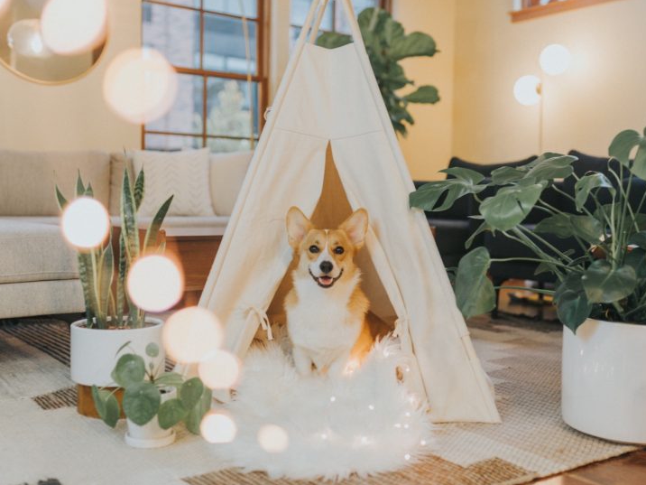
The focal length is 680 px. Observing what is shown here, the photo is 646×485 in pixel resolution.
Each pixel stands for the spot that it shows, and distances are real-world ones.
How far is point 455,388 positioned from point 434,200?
1.79ft

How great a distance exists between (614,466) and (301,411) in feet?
2.65

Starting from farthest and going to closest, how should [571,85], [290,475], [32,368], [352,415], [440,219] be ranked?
[571,85] → [440,219] → [32,368] → [352,415] → [290,475]

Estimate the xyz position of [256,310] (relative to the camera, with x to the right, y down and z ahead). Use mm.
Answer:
(-204, 208, 2086)

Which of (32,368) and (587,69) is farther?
(587,69)

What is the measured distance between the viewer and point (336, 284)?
212 cm

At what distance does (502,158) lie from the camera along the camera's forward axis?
616cm

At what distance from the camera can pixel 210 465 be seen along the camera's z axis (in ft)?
5.17

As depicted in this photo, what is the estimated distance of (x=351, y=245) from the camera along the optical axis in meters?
2.11

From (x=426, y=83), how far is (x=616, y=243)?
4.96 meters

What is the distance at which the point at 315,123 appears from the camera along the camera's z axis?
7.17 feet

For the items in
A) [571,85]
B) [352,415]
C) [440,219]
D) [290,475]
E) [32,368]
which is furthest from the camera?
[571,85]

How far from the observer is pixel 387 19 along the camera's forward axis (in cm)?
539

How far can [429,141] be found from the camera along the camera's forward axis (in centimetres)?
664

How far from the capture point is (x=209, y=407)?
1.74m

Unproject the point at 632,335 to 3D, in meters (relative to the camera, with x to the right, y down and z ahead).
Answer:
(0.79, 0.24, 1.72)

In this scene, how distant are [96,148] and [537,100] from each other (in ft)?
11.8

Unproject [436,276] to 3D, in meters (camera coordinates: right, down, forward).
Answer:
(0.34, 0.10, 2.00)

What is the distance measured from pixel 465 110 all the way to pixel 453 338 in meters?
5.02

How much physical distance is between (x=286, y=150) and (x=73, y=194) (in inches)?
97.5

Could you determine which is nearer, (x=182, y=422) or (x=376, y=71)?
(x=182, y=422)

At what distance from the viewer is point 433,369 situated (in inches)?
78.1
